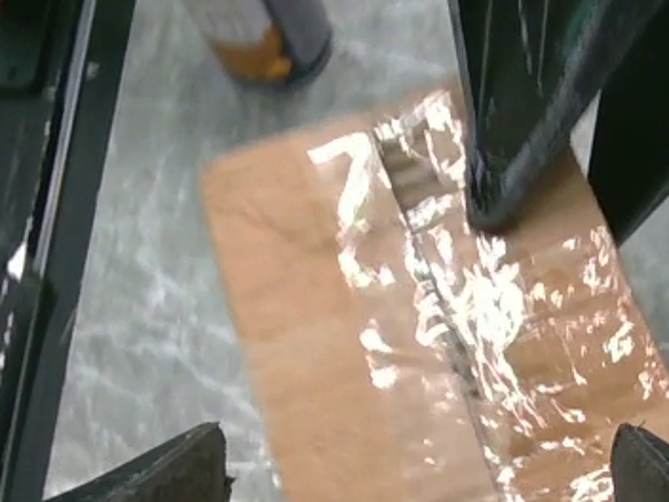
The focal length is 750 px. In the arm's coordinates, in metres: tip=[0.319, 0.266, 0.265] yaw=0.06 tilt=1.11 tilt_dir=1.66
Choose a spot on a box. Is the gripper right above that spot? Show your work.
Box: pixel (449, 373)
Spot straight below the gripper: (432, 460)
Gap right in the picture ≈ 0.004 m
Gap up in the picture ≈ 0.022 m
Picture right, in the arm's axes = (cos(yaw), sin(yaw)) = (cos(0.06), sin(0.06)) = (0.998, 0.060)
Picture up, in the arm's axes = (-sin(yaw), cos(yaw)) = (-0.060, 0.998)
Move = gap right · picture right + gap up · picture up = 0.004 · (0.998, 0.060) + 0.022 · (-0.060, 0.998) = (0.003, 0.022) m
New position = tip + move = (0.319, 0.266) + (0.003, 0.022) = (0.322, 0.288) m
Distance to move = √(0.003² + 0.022²) = 0.022 m
Lined up (within 0.02 m)? 0.022 ≥ 0.02, so no
